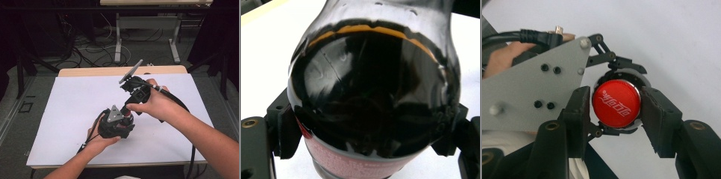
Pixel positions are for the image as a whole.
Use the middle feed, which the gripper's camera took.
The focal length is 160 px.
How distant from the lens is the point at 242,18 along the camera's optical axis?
0.381 metres

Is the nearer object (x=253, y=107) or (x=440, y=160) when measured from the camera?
(x=440, y=160)

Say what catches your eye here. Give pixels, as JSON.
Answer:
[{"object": "cola bottle", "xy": [375, 93]}]

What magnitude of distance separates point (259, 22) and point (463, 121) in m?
0.441

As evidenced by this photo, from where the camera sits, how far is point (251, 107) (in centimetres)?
22.8

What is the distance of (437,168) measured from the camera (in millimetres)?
192

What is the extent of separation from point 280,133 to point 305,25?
0.346m

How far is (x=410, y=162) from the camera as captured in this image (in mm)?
194

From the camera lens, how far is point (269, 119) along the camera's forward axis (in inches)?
2.74

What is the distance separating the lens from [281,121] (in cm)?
7.0

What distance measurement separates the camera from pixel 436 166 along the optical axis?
19.3 centimetres

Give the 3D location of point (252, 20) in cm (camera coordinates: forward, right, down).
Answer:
(37.1, -26.2, -16.8)

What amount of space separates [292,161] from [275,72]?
0.519 feet

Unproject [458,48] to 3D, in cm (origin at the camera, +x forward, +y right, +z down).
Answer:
(31.3, 18.0, -7.5)

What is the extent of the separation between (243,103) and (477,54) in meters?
0.400

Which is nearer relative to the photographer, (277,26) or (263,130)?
(263,130)

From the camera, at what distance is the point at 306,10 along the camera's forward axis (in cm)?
40.1

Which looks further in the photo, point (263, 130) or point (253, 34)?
point (253, 34)
